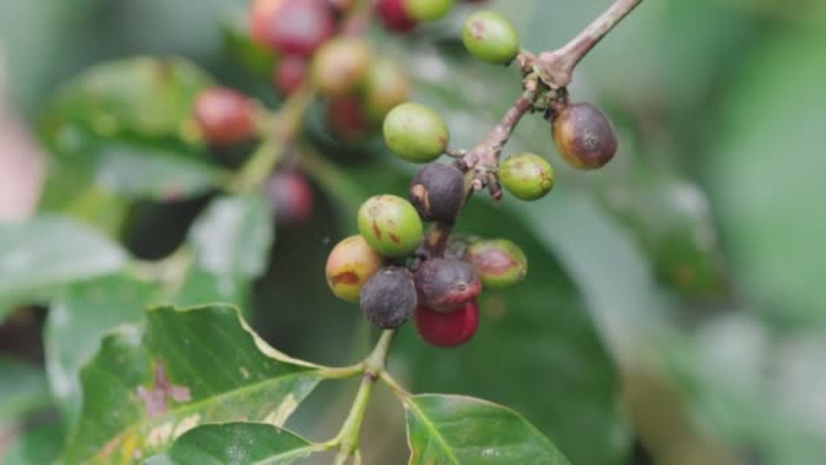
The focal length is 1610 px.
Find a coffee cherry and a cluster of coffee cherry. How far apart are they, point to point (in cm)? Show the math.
Coffee cherry: at (351, 267), depth ~ 33.0 cm
Cluster of coffee cherry: at (440, 196), depth ~ 31.6 cm
Offset across the image ~ 2.3 cm
Depth offset = 33.0 - 31.6 = 1.4 cm
Total distance = sqrt(offset across the image**2 + depth offset**2) = sqrt(2.3**2 + 1.4**2) = 2.7 cm
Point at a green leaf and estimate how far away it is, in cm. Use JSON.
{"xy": [128, 132], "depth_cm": 46.6}
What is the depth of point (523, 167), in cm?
32.5
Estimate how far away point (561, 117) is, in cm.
33.3
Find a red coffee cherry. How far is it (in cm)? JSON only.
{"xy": [584, 136], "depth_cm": 32.9}
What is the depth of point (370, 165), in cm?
48.7
